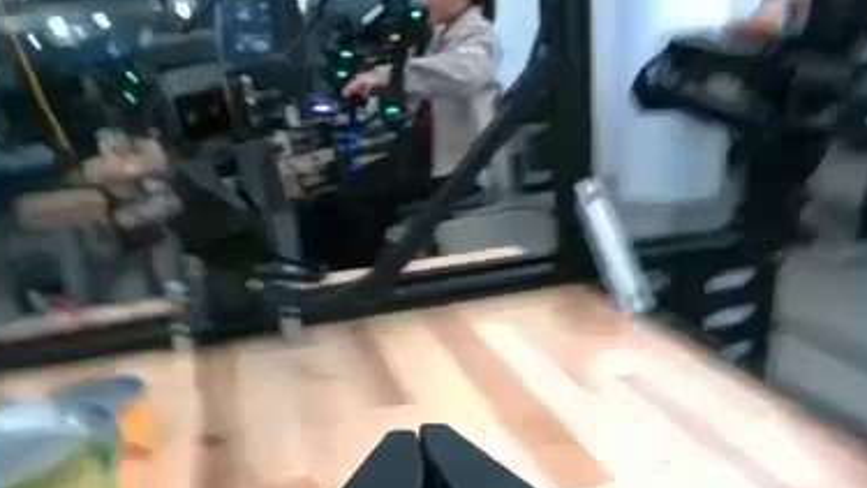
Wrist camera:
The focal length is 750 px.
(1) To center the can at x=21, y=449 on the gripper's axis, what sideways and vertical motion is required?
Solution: 0.118 meters to the left, then 0.067 meters down
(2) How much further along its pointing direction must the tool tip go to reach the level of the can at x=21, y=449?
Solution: 0.122 meters
